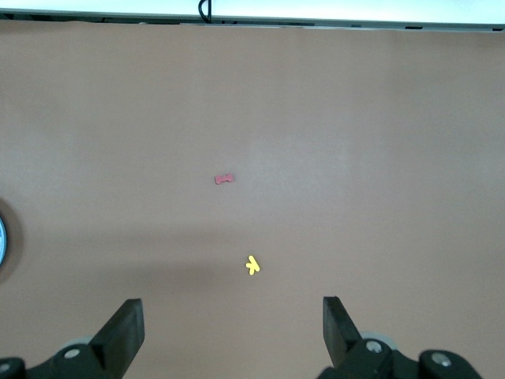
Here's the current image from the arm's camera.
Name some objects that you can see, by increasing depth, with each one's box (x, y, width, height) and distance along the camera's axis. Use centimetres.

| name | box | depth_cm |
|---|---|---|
| blue round object | [0, 219, 7, 46] | 56.3 |
| pink plastic piece | [215, 174, 19, 11] | 60.0 |

